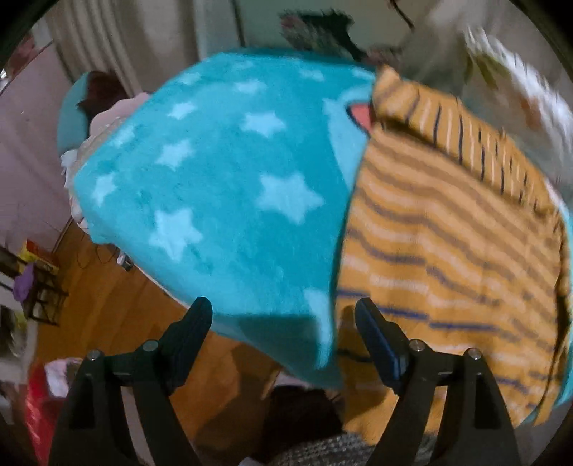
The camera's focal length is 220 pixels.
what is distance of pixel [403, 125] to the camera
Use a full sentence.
The depth of pixel [403, 125] is 22.7 cm.

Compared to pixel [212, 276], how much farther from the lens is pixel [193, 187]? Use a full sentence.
Depth-wise, pixel [193, 187] exceeds pixel [212, 276] by 3.6 cm.

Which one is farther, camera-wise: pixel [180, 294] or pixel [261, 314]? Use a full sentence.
Between pixel [261, 314] and pixel [180, 294], the one that lies farther from the camera is pixel [180, 294].

